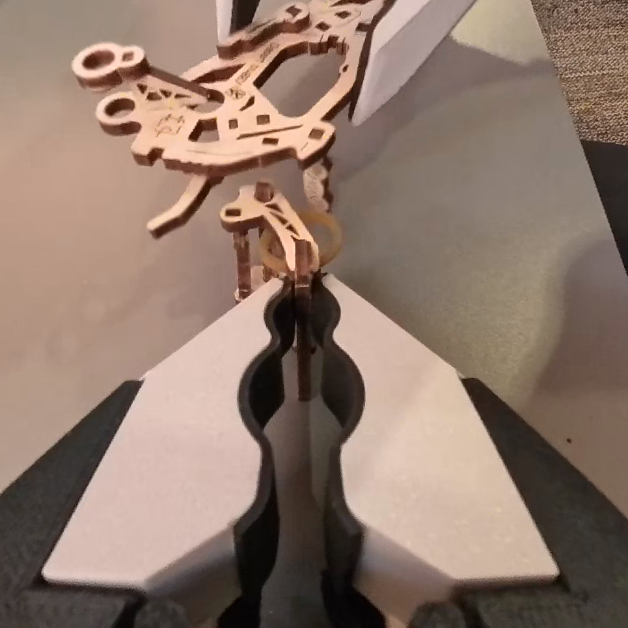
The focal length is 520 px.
Which has more distance from the camera: pixel 104,182 or pixel 299,290? Reply in plain English. Answer: Pixel 104,182.
I want the one farther from the camera, pixel 559,258 or pixel 8,443. Reply in plain English. Answer: Probably pixel 559,258.
Of pixel 230,317 and pixel 204,2, which one is farther from the camera? Reply in plain English. Answer: The more distant is pixel 204,2.
